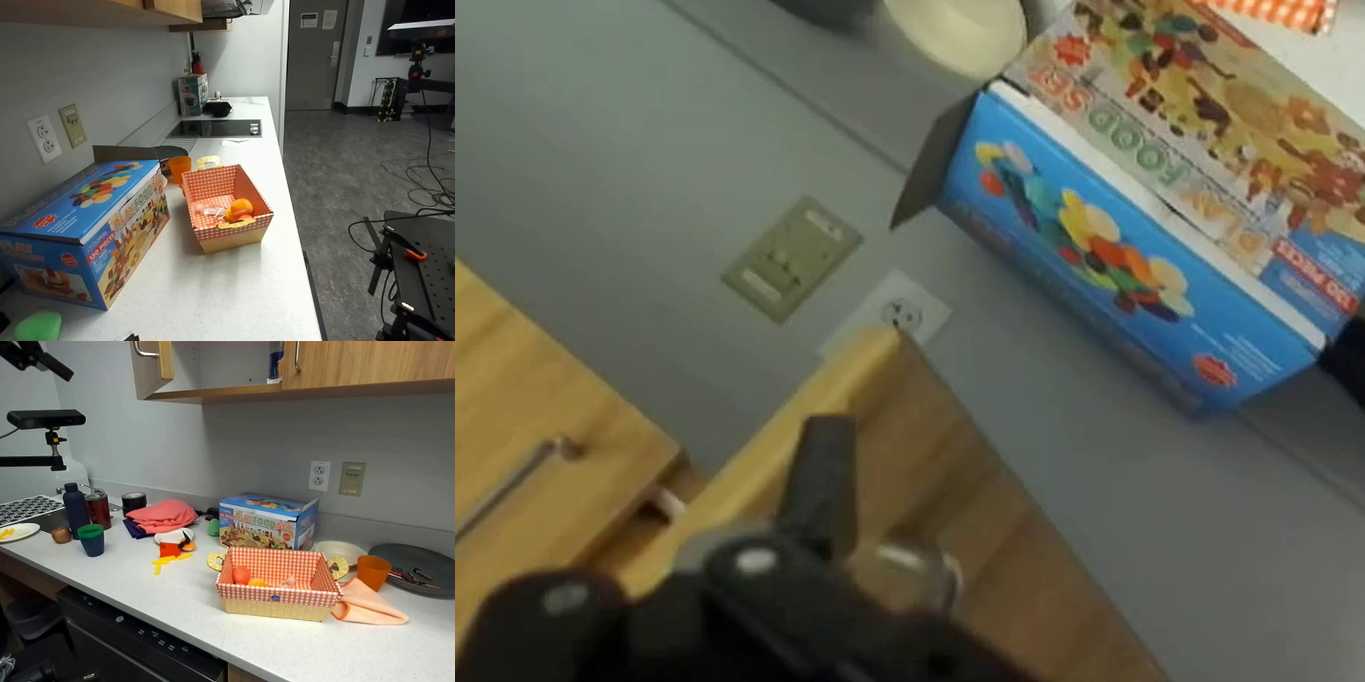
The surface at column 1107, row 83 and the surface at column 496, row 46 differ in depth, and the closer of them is the surface at column 1107, row 83.
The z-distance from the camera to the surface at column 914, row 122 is 102 cm.
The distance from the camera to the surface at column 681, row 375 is 90 cm.
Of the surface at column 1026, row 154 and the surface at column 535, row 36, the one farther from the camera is the surface at column 535, row 36.
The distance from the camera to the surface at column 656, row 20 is 107 cm.
